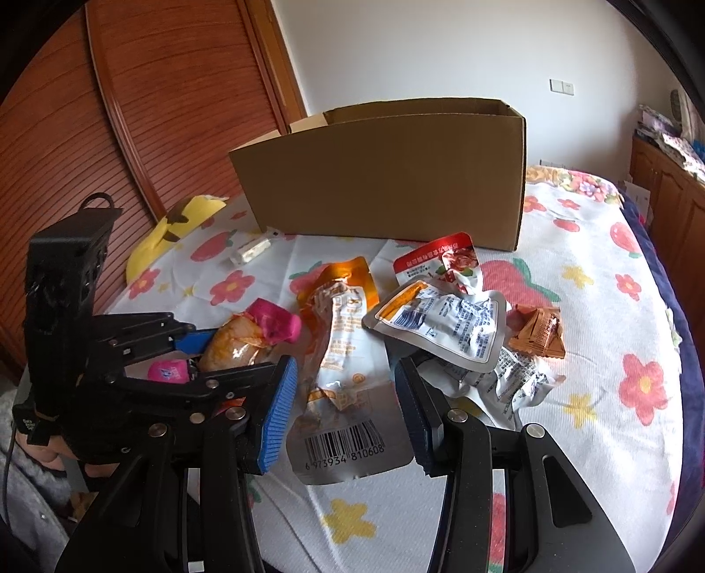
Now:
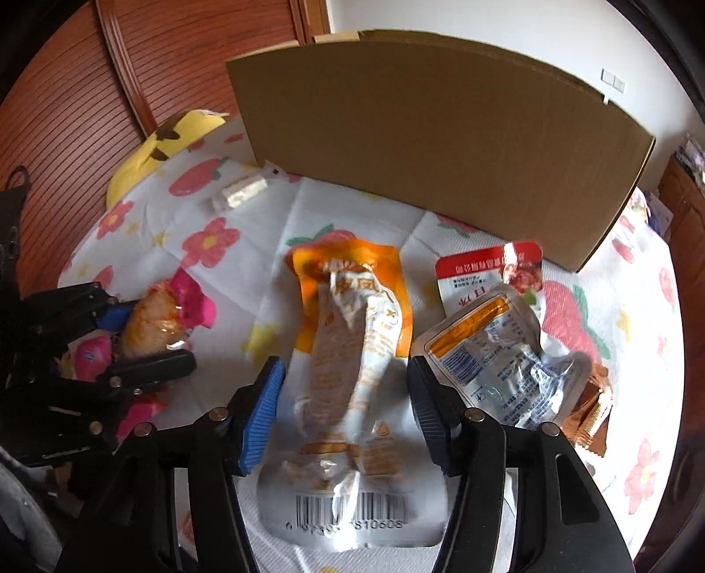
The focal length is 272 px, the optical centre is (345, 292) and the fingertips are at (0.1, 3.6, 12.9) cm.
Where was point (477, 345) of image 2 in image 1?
[416, 303]
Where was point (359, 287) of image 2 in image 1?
[330, 294]
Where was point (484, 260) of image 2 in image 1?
[425, 253]
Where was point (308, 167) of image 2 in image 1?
[299, 225]
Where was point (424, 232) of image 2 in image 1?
[386, 252]
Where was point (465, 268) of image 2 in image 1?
[413, 262]
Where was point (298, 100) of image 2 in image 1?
[285, 177]
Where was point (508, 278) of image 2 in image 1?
[448, 263]
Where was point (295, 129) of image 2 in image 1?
[286, 199]
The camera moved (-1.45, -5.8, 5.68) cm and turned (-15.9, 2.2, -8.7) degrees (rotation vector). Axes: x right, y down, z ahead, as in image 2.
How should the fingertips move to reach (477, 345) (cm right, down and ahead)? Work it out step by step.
Same point in image 1: (416, 303)
Lens distortion: noticeable, but triangulation still works here
With the camera's turn undone = (416, 303) rotated by (15.9, -2.2, 8.7) degrees = (410, 237)
Parallax in y = 237 - 345 = -108 px
Pixels from centre = 237 - 292 = -55 px
Depth = (focal length · move down - pixels from centre · move ahead) / parallax = (272 · (-5.8) - (-55) · 5.68) / (-108) = (-1577.6 - (-312.4)) / (-108) = -1265.2 / (-108) = 11.7 cm
Right of the camera ≈ 6.3 cm
Down from the camera ≈ 2.5 cm
From the fingertips = (right, down, depth) - fingertips = (6.3, 2.5, 11.7) - (0.1, 3.6, 12.9) = (6.2, -1.1, -1.2) cm
Between the fingers? no
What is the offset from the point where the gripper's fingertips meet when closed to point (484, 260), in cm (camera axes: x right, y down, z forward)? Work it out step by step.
Same point in image 1: (425, 253)
Lens distortion: noticeable, but triangulation still works here
With the camera's turn undone = (425, 253) rotated by (15.9, -2.2, 8.7) degrees = (431, 185)
Parallax in y = 185 - 260 = -75 px
Pixels from centre = 185 - 292 = -107 px
Depth = (focal length · move down - pixels from centre · move ahead) / parallax = (272 · (-5.8) - (-107) · 5.68) / (-75) = (-1577.6 - (-607.76)) / (-75) = -969.84 / (-75) = 12.9 cm
Right of the camera ≈ 7.2 cm
Down from the camera ≈ -1.7 cm
From the fingertips = (right, down, depth) - fingertips = (7.2, -1.7, 12.9) - (0.1, 3.6, 12.9) = (7.1, -5.3, 0.0) cm
Between the fingers? no
